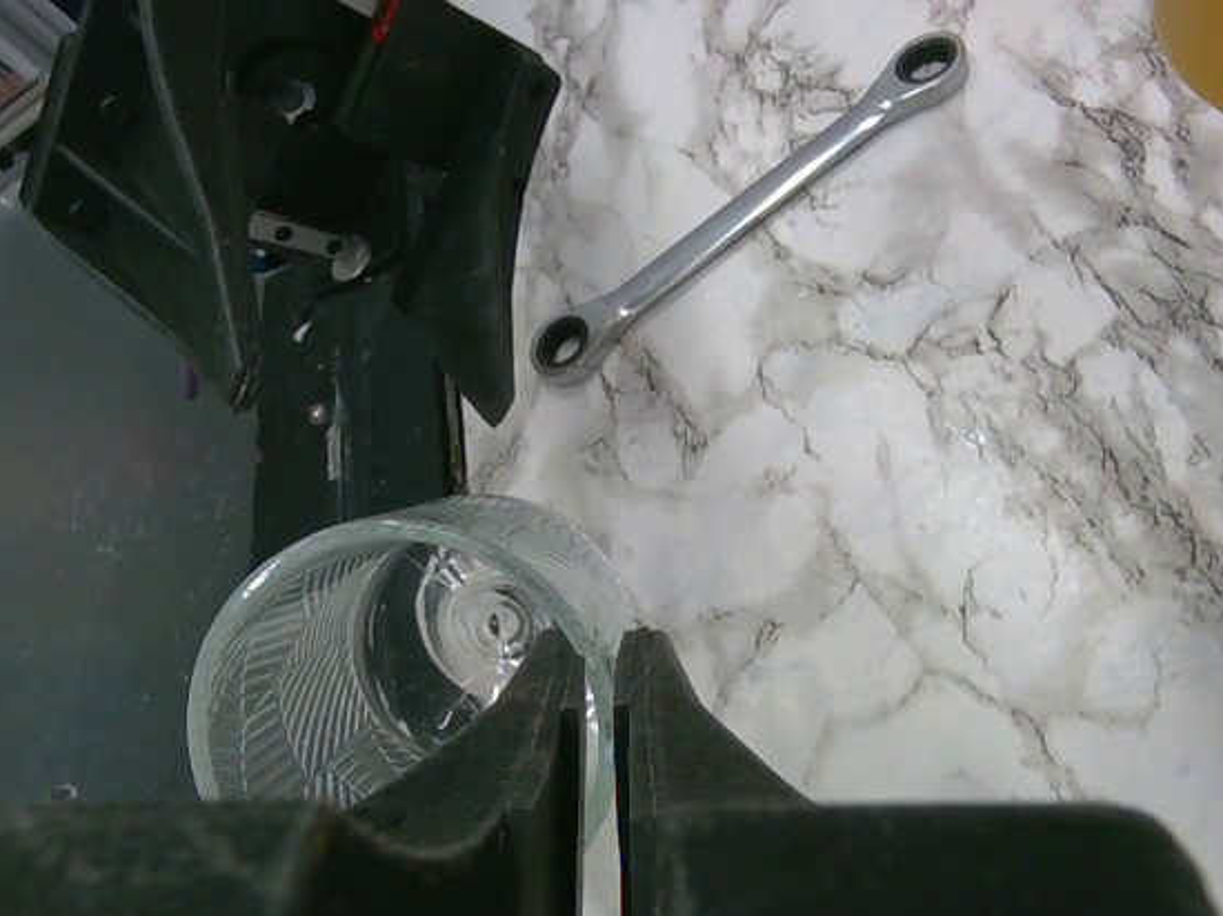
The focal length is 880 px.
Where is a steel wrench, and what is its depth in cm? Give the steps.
Location: (928, 72)
Edges: (538, 372), (961, 46)
Size in the image = √((961 − 538)² + (372 − 46)²) = 534 px
True size ≈ 23.0 cm
Depth = focal length × true size / size in the image = 880 × 23.0 / 534 = 37.9 cm
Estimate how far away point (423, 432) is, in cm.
44.2
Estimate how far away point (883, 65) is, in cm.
39.6
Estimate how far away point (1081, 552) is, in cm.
28.0
